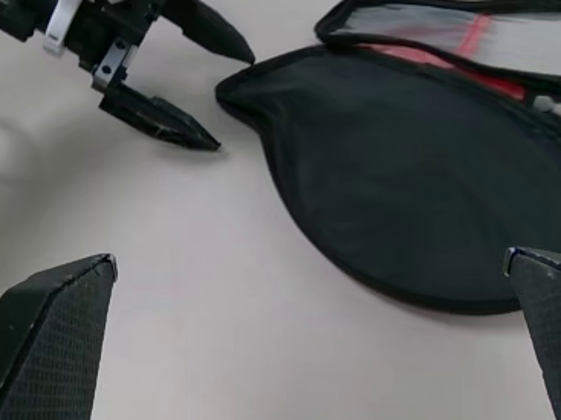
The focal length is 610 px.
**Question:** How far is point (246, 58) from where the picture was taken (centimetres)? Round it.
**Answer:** 41 centimetres

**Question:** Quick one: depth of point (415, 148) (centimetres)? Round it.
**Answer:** 37 centimetres

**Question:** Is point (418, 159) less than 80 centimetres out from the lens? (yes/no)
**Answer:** Yes

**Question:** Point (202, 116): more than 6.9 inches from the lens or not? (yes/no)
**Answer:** Yes

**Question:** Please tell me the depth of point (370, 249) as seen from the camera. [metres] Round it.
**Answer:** 0.31 metres

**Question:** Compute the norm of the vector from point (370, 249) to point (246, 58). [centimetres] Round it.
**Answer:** 17 centimetres

